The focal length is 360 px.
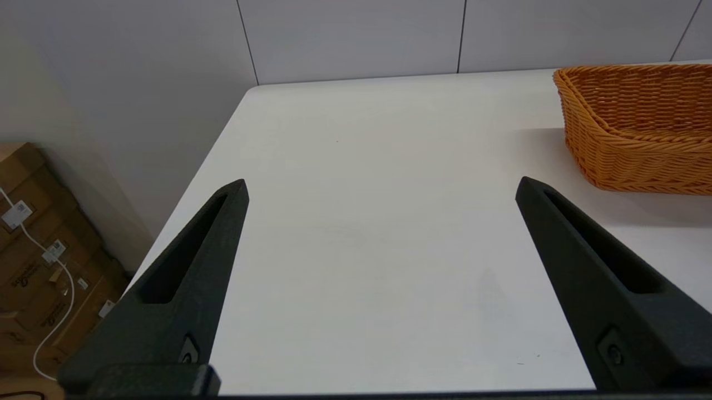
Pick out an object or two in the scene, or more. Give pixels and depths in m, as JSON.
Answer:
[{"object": "orange basket", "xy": [639, 121], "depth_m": 0.522}]

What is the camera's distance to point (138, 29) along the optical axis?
2.174 ft

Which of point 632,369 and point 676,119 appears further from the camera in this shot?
point 676,119

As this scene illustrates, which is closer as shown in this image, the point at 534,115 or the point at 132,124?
the point at 534,115

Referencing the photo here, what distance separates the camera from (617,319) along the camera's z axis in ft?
0.251

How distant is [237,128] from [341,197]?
0.864ft

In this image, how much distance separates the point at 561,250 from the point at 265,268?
311 mm

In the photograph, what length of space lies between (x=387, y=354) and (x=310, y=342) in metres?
0.065

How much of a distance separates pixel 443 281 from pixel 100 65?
0.786m

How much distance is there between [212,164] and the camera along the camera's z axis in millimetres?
516

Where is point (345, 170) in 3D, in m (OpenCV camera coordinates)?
(-0.022, -0.047, 0.488)

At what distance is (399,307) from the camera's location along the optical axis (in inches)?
12.72

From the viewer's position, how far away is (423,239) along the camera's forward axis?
386 millimetres

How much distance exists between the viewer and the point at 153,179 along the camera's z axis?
0.902m

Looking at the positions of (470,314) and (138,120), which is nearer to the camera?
(470,314)

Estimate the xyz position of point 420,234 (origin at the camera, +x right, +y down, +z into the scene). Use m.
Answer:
(0.064, 0.032, 0.392)

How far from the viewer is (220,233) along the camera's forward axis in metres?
0.096

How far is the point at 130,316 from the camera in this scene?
0.070m
